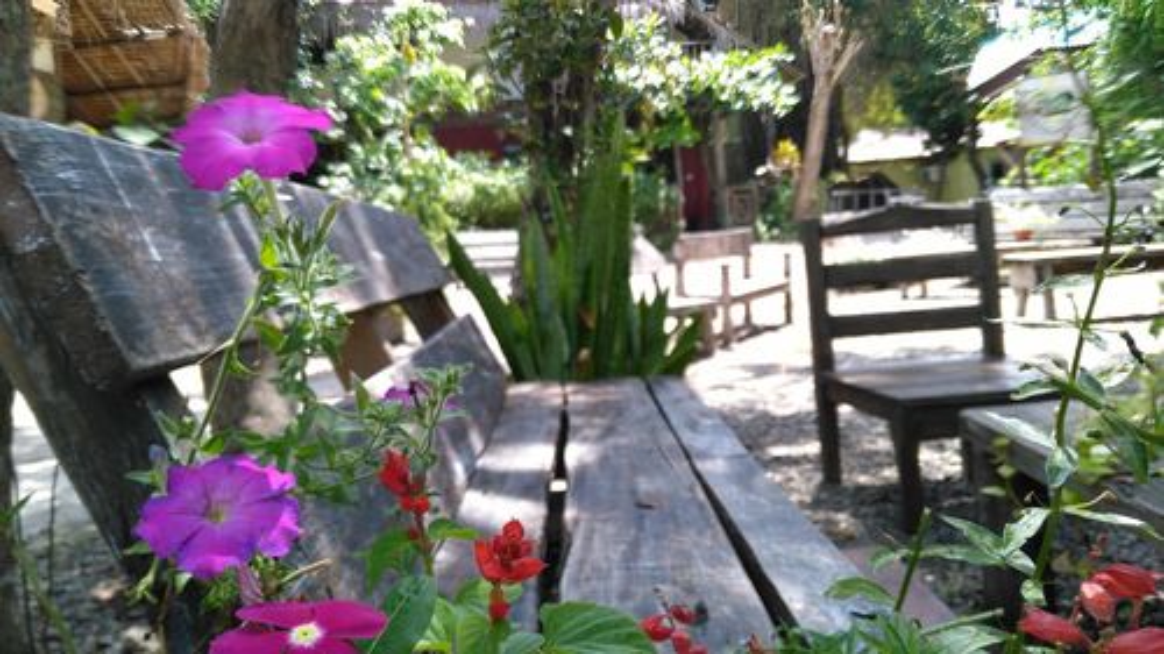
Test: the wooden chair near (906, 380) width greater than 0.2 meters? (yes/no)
Yes
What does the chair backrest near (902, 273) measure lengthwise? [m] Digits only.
0.51
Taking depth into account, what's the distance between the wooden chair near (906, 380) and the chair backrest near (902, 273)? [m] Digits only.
0.38
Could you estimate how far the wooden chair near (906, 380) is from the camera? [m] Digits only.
4.58
